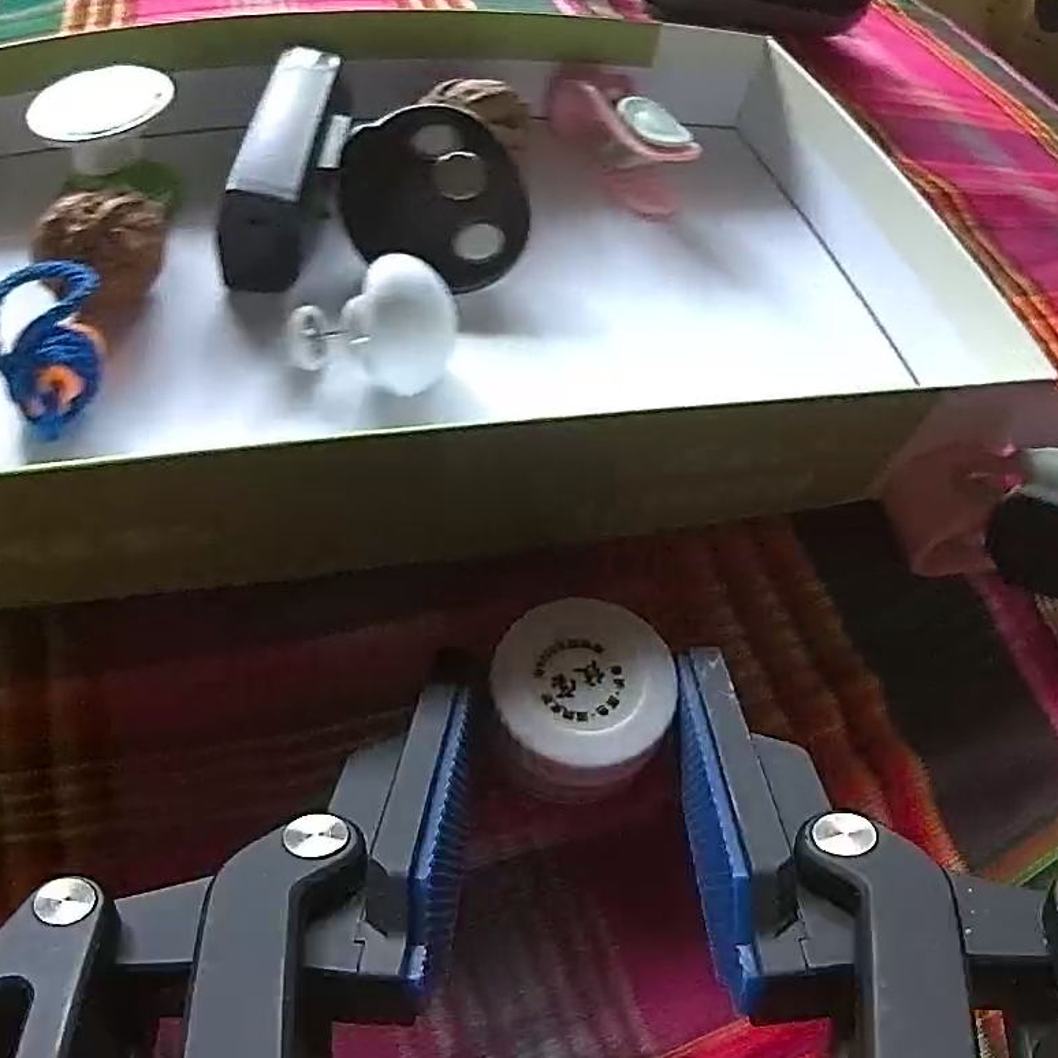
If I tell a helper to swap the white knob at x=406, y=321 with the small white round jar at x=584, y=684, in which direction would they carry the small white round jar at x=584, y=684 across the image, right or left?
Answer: Left.
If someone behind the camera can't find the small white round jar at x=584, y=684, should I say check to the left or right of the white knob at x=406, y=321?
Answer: Right.
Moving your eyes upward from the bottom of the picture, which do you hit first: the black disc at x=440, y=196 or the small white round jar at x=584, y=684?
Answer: The small white round jar.
